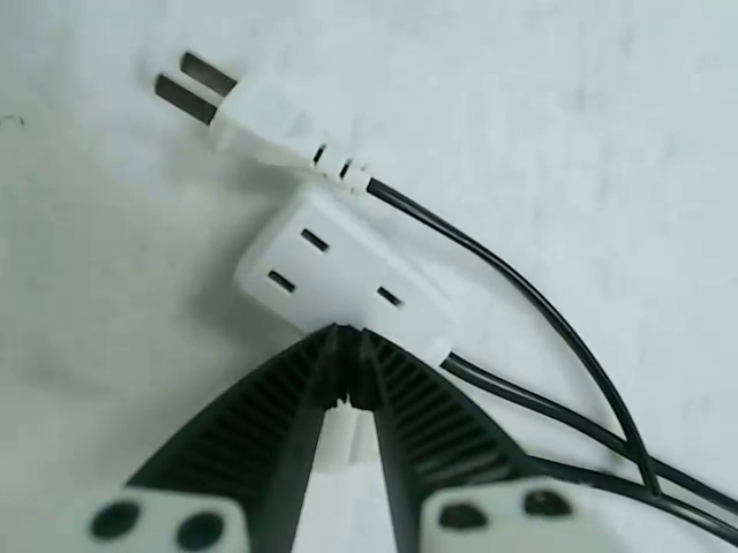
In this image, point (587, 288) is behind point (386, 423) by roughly 65 mm.
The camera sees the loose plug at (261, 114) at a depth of 121 mm.
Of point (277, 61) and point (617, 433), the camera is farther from point (617, 433).
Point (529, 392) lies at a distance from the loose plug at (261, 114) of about 114 mm.
